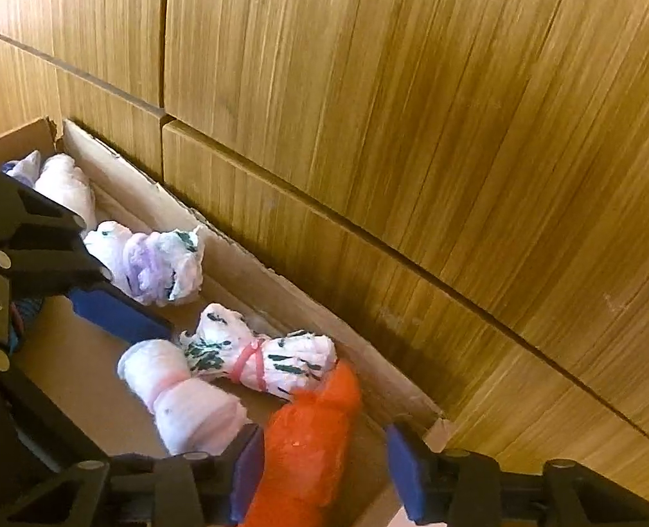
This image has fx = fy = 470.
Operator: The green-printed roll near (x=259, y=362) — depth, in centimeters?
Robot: 18.1
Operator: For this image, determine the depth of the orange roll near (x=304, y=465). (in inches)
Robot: 5.8
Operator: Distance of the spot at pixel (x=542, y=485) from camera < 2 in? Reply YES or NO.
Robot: NO
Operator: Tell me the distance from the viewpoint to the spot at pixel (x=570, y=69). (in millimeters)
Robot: 94
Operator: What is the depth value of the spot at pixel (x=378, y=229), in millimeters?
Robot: 154
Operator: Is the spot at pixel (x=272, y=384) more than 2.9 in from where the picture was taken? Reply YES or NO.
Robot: YES
